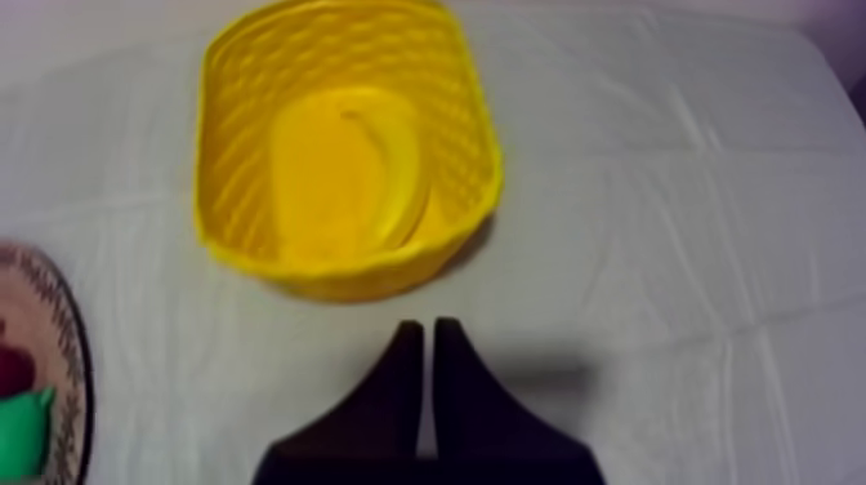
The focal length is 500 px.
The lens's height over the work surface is 13.5 in.
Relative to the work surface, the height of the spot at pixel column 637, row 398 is 0.0 in.
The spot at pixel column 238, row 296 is 0.0 in above the work surface.
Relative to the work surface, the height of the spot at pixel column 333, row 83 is 0.7 in.
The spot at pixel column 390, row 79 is 1.0 in above the work surface.
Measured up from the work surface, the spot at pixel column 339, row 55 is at 1.9 in.
